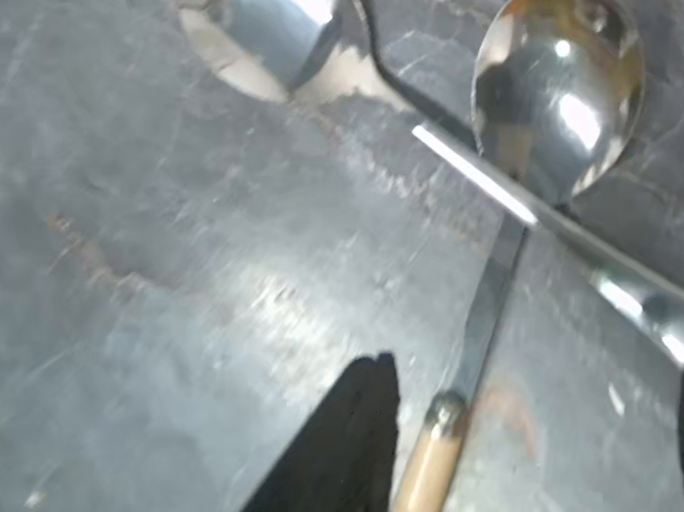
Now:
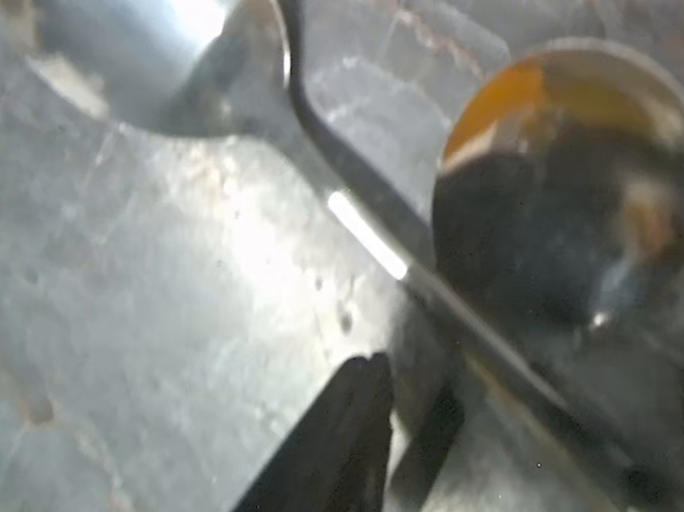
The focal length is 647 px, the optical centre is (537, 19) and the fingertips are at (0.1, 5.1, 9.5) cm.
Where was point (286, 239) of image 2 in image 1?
[381, 159]
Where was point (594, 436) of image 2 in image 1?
[603, 255]
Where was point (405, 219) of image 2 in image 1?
[458, 130]
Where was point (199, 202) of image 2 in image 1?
[320, 146]
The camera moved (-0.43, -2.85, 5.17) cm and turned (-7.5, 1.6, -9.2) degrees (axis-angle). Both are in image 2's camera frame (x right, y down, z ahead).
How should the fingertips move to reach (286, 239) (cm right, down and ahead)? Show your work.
Same point in image 1: (381, 159)
Lens distortion: small
Without the rotation = (381, 159) rotated by (7.5, -1.6, 9.2) degrees = (351, 46)
Parallax in y = 46 − 239 = -193 px
Pixels from centre = 46 − 19 = 27 px
Depth = (focal length × move down − pixels from centre × move ahead) ÷ parallax = (647 × (-2.85) − 27 × 5.17) ÷ (-193) = (-1843.95 − 139.59) ÷ (-193) = -1983.54 ÷ (-193) = 10.3 cm
Right of the camera ≈ -4.0 cm
Down from the camera ≈ 3.3 cm
Offset = (right, down, depth) − fingertips = (-4.0, 3.3, 10.3) − (0.1, 5.1, 9.5) = (-4.1, -1.8, 0.8) cm
Between the fingers? maybe
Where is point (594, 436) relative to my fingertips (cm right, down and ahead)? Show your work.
Same point in image 1: (603, 255)
Lens distortion: small
Without the rotation = (603, 255) rotated by (7.5, -1.6, 9.2) degrees = (552, 169)
Parallax in y = 169 − 436 = -267 px
Pixels from centre = 169 − 19 = 150 px
Depth = (focal length × move down − pixels from centre × move ahead) ÷ parallax = (647 × (-2.85) − 150 × 5.17) ÷ (-267) = (-1843.95 − 775.5) ÷ (-267) = -2619.45 ÷ (-267) = 9.8 cm
Right of the camera ≈ 0.9 cm
Down from the camera ≈ 5.9 cm
Offset = (right, down, depth) − fingertips = (0.9, 5.9, 9.8) − (0.1, 5.1, 9.5) = (0.8, 0.8, 0.3) cm
Between the fingers? yes
